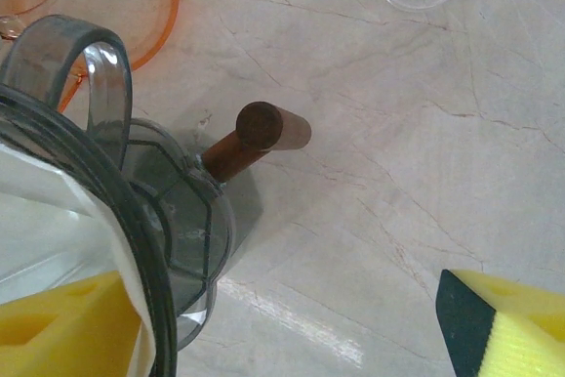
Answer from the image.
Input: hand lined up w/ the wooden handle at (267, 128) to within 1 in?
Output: yes
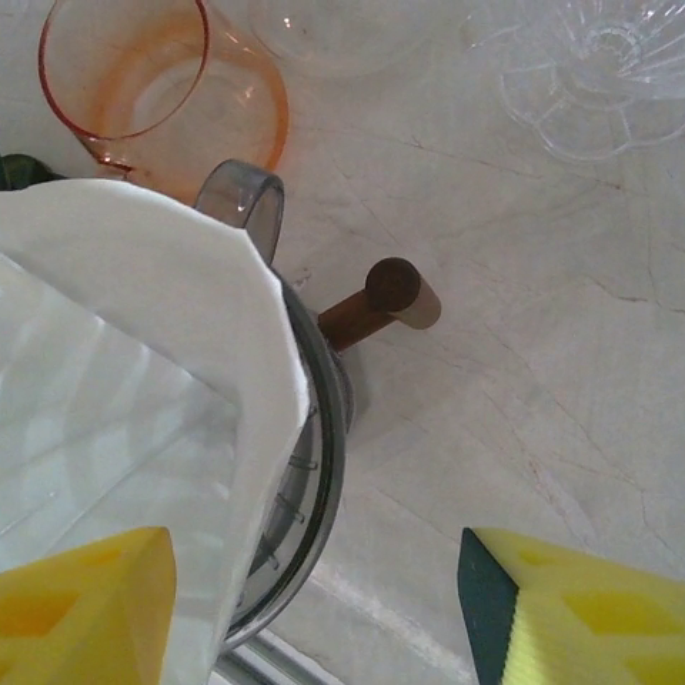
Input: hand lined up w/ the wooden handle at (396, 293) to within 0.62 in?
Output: no
